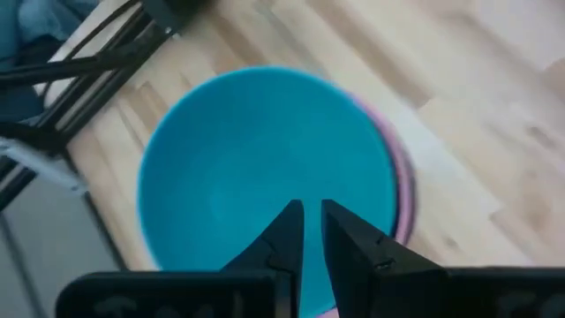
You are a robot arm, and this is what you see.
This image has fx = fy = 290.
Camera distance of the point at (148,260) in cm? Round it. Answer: 47 cm
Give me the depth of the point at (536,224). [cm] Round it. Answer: 32 cm
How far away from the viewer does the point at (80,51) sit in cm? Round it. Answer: 56 cm
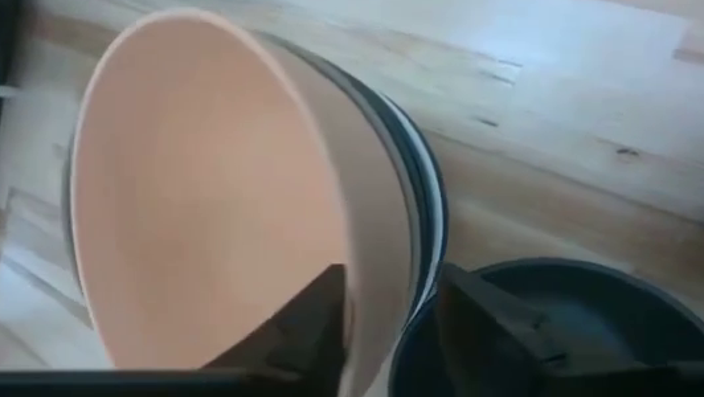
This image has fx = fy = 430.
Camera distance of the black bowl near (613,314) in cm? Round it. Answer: 23 cm
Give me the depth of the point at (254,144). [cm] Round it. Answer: 17 cm
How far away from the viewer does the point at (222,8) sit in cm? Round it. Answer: 33 cm
